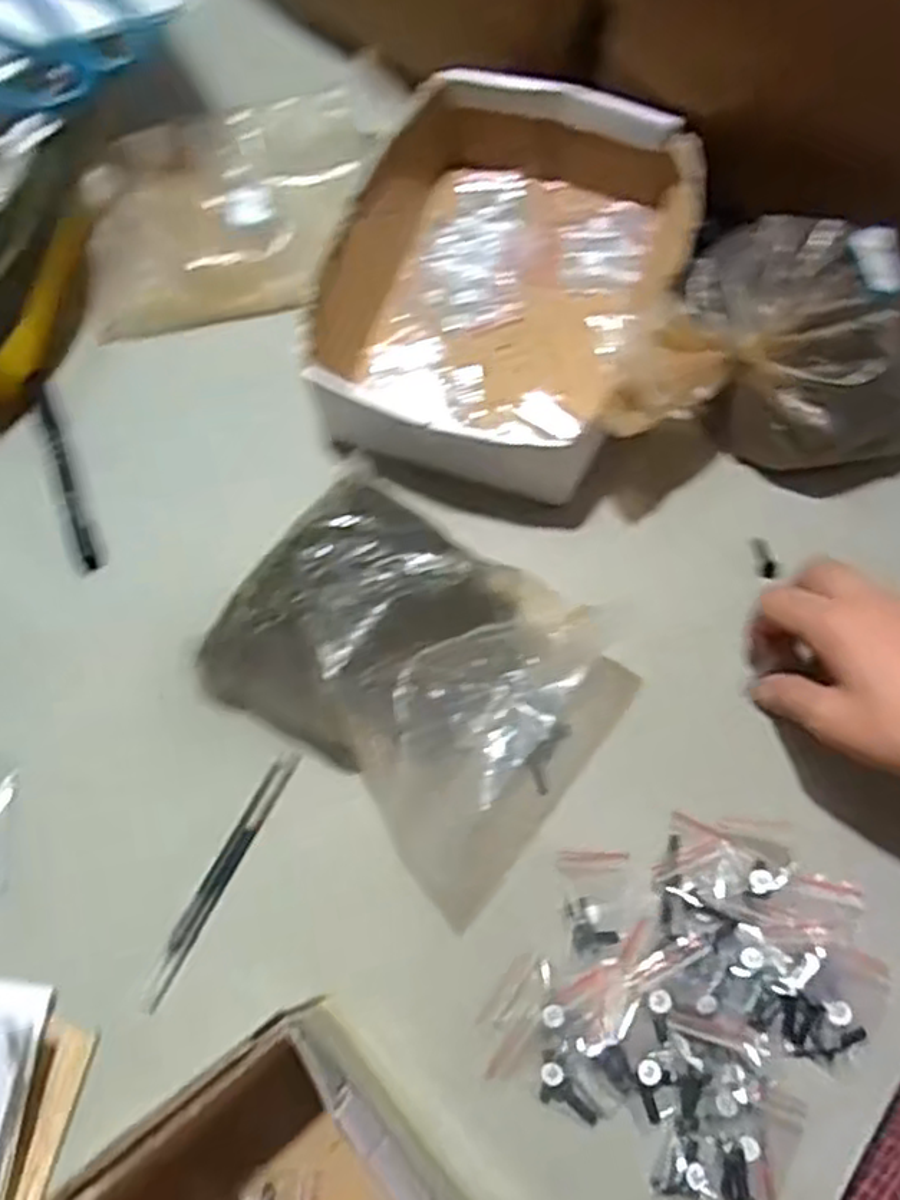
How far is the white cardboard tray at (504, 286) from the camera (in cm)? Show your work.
Endpoints: (563, 82), (437, 473)
Physical size ≈ 24.8 cm
Size in pixels = sqrt((563 - 437)^2 + (473 - 82)^2) = 411 px
Focal length ≈ 910 px
Depth = focal length * physical size / size in pixels = 910 * 24.8 / 411 = 54.9 cm
